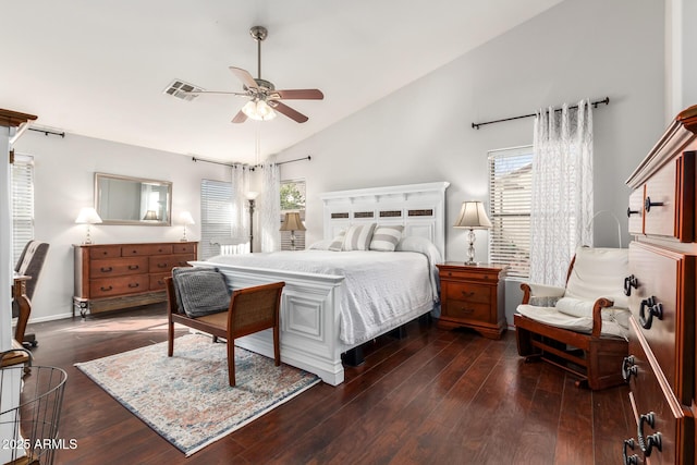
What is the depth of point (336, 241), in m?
4.496
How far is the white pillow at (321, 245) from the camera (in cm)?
477.0
